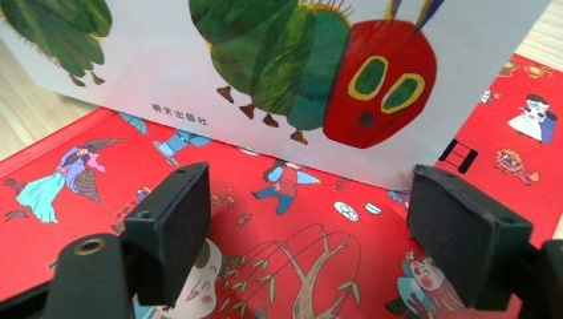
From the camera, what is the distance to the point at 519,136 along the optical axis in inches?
4.98

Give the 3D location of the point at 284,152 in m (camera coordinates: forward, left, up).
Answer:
(0.112, -0.001, 0.003)

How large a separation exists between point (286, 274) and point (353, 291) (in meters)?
0.022

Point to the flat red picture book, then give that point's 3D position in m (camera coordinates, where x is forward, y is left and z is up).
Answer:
(279, 265), at (0.095, 0.001, -0.035)

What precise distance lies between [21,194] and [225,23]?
10.3 centimetres

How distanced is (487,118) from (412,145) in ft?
0.249

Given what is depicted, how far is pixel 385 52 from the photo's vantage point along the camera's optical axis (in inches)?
2.63

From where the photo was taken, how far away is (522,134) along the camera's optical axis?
12.7 centimetres

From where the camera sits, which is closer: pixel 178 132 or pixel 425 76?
pixel 425 76

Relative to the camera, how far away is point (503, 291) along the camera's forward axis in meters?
0.061

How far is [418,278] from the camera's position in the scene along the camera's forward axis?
9.3 centimetres

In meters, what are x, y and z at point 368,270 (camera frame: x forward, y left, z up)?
(0.094, -0.028, -0.036)

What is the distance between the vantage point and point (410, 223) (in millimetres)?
100

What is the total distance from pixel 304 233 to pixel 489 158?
0.085m

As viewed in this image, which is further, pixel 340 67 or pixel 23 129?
pixel 23 129

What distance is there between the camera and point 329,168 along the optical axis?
11.1cm

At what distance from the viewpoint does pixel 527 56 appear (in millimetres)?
177

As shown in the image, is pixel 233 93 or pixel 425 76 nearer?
pixel 425 76
